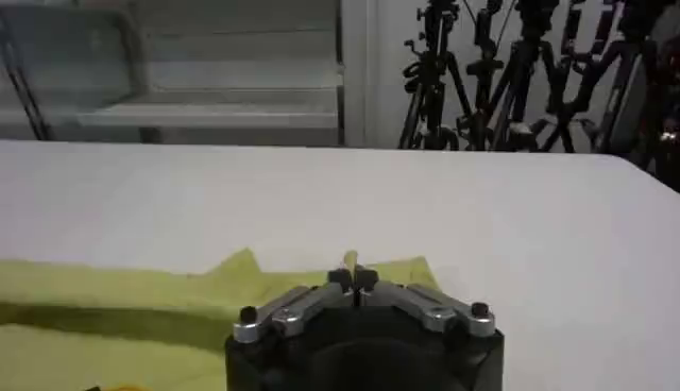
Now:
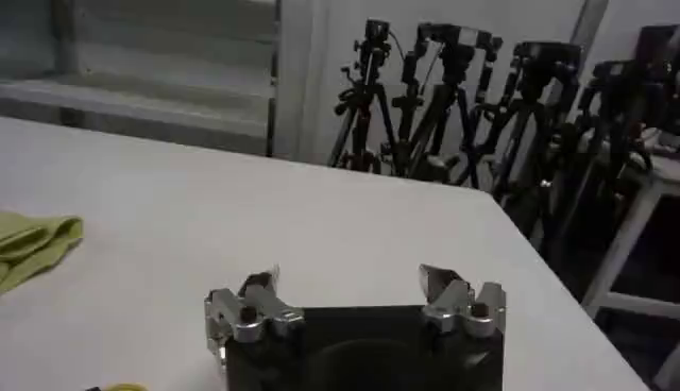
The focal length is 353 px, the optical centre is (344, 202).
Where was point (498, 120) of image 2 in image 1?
[593, 70]
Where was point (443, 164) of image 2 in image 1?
[528, 130]
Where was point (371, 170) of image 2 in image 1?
[448, 148]
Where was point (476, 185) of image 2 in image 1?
[570, 148]
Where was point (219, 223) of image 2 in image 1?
[328, 229]
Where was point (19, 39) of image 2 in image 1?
[101, 70]
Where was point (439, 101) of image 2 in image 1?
[519, 60]
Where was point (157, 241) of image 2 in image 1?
[272, 256]
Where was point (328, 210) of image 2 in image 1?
[440, 201]
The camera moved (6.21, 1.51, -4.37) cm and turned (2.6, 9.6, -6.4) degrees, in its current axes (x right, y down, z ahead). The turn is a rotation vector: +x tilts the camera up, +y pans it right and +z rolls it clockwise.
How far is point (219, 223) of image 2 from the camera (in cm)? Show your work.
In image 1: (328, 229)
Lens distortion: small
With the camera's turn undone = (328, 229) rotated by (-2.6, -9.6, 6.4) degrees = (264, 241)
Shift in x = 264 − 219 = 45 px
Pixels from centre = 264 − 344 = -80 px
Depth = (focal length × move right − pixels from centre × move ahead) / shift = (353 × 6.21 − (-80) × (-4.37)) / 45 = (2192.13 − 349.6) / 45 = 1842.53 / 45 = 40.9 cm
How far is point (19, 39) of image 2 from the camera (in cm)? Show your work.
In image 1: (101, 70)
Lens distortion: small
With the camera's turn undone = (101, 70) rotated by (-2.6, -9.6, 6.4) degrees = (26, 38)
Shift in x = 26 − 19 = 7 px, too small to triangulate
Estimated depth ≈ 117.1 cm
